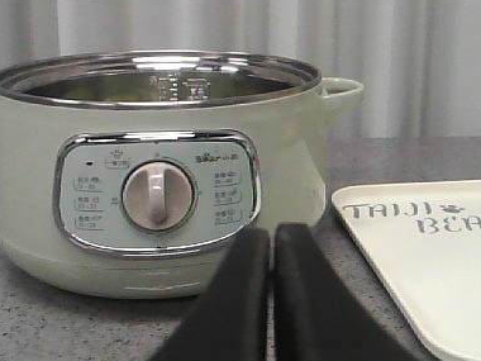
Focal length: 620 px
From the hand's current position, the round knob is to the left.
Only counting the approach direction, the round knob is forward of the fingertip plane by 20.2 cm.
